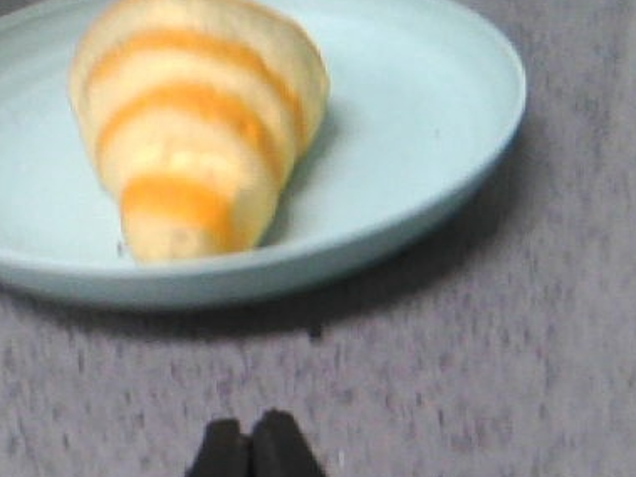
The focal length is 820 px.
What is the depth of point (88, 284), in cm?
19.2
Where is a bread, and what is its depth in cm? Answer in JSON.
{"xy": [198, 88], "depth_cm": 22.8}
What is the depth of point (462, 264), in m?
0.223
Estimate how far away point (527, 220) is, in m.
0.237
